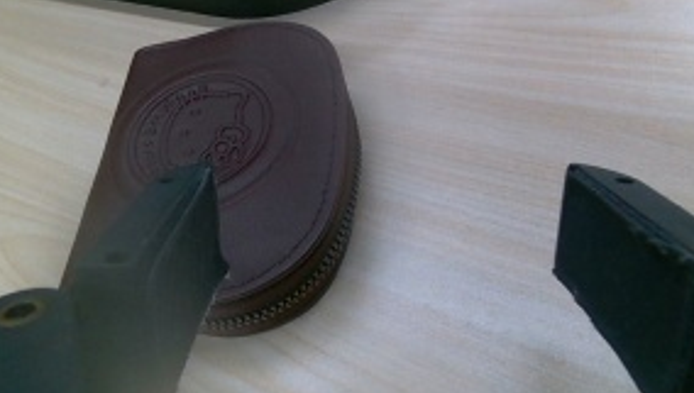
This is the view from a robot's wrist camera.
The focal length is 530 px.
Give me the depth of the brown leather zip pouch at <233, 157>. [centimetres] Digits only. 16.1
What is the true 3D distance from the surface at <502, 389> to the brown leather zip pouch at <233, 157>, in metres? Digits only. 0.099
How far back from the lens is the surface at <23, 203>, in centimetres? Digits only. 21.2
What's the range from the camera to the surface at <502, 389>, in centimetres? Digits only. 13.8
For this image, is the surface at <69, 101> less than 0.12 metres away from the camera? Nope
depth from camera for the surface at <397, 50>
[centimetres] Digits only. 20.8
